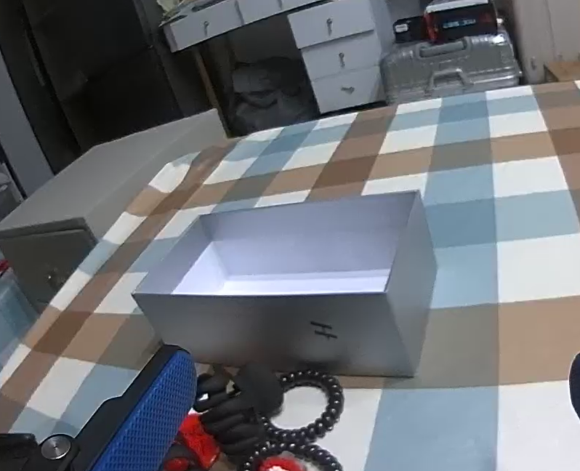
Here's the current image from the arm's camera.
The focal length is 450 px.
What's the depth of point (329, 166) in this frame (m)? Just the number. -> 0.509
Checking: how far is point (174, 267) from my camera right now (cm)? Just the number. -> 32.9
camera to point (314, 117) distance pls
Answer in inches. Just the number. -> 77.8
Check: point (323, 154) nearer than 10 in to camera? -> nope
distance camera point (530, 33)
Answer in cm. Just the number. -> 133.4
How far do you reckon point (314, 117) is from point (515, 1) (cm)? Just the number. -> 100.8
